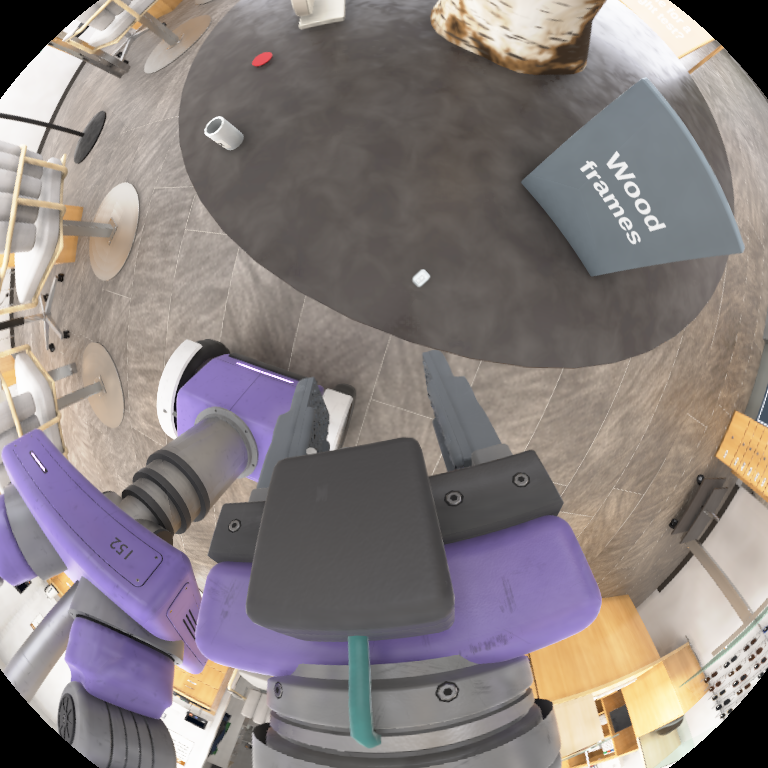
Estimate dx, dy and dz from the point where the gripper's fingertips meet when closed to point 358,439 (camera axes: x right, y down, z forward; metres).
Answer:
(-0.084, 0.195, 0.845)

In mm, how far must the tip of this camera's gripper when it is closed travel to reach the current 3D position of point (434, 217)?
220

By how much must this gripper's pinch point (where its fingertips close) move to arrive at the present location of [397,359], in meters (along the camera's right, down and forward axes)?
(0.049, -0.078, 0.751)

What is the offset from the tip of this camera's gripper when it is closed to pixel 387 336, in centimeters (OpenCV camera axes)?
(1.7, -14.9, 73.3)

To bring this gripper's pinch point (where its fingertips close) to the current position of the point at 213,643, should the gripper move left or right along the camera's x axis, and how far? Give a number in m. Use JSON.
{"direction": "left", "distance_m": 0.033}

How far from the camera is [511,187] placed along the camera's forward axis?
0.820 ft

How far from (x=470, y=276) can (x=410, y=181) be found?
126 mm

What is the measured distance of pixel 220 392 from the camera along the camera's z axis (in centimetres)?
64.8

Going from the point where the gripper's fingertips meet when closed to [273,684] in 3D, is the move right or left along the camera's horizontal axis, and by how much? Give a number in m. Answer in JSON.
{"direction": "left", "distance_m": 0.016}

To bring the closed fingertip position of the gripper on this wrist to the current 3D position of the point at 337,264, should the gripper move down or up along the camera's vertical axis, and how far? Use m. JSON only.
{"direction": "up", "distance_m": 0.132}

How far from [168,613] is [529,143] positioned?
64.7cm

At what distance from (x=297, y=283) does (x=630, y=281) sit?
421 millimetres

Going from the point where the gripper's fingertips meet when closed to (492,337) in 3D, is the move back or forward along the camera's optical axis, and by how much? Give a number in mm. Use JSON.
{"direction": "forward", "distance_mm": 145}

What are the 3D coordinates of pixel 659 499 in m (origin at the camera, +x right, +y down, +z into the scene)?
(1.550, 0.650, 0.996)

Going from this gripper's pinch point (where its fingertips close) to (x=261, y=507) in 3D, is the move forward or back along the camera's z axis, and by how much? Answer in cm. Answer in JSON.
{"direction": "back", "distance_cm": 8.6}

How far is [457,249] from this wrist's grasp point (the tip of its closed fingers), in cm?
20.7

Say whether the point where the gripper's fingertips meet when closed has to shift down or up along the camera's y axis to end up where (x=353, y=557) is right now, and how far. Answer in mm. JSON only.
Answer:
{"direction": "down", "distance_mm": 24}

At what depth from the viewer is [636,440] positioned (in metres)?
0.914

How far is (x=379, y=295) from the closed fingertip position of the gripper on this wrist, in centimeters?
17.2

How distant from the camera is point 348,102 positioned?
23.0 centimetres
